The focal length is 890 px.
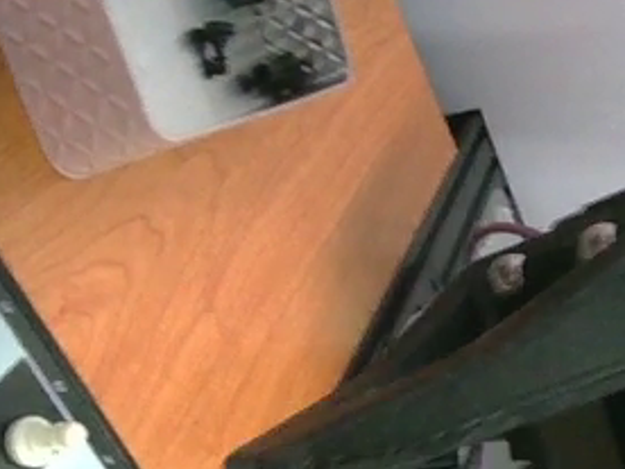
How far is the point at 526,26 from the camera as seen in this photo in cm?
69.9

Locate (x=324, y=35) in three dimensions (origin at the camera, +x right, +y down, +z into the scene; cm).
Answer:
(0.7, -10.2, 46.4)

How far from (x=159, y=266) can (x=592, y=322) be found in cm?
27.5

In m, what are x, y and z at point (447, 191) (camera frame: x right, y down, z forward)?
(0.099, -0.031, 0.649)

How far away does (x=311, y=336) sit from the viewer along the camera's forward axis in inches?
18.16

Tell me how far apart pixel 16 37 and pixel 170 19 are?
103 mm

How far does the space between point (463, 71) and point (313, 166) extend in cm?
28.0

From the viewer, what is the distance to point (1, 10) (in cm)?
32.2

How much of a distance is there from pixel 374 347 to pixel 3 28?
0.27 m

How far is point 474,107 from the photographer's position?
2.456ft

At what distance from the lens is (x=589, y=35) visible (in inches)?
27.02

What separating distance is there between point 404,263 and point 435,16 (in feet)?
0.80

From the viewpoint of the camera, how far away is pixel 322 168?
0.51 metres

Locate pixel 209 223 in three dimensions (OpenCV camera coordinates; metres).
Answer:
(-0.046, -0.005, 0.408)

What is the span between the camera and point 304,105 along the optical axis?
0.51 m

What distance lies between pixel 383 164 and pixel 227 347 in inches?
8.69

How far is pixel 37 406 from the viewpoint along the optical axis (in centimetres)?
28.5

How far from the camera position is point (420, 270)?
576mm
